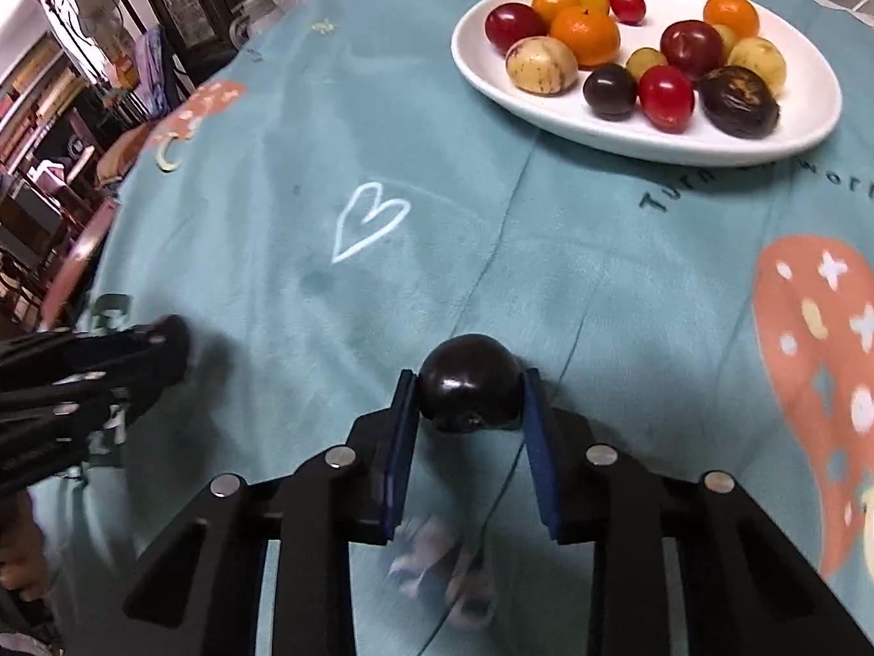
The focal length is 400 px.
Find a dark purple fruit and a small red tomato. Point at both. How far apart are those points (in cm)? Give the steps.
Dark purple fruit: pixel (468, 388), depth: about 11.4 cm
Small red tomato: pixel (665, 88), depth: about 15.9 cm
Offset in the image plane: about 15.6 cm
Depth offset = 15.9 - 11.4 = 4.5 cm
Total distance = sqrt(offset in the image plane^2 + depth offset^2) = sqrt(15.6^2 + 4.5^2) = 16.2 cm
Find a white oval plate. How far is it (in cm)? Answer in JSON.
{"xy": [479, 56], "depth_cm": 22.4}
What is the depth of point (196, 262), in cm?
21.5
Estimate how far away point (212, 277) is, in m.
0.20
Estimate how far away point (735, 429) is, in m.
0.11
